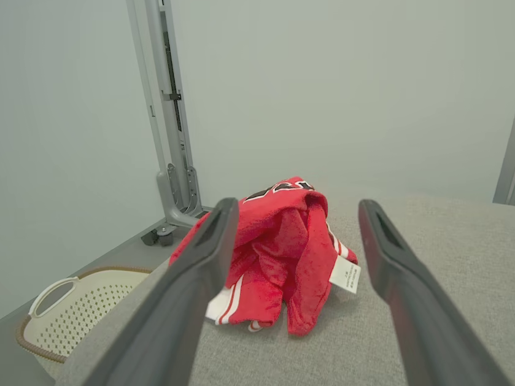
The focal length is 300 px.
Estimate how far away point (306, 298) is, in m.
0.269
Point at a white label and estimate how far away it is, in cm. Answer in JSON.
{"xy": [344, 277], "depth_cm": 28.2}
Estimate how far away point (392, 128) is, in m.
0.806
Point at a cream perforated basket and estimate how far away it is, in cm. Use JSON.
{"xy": [52, 329], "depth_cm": 62.3}
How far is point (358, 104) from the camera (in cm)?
81.5
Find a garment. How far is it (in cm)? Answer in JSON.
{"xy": [290, 250], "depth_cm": 28.4}
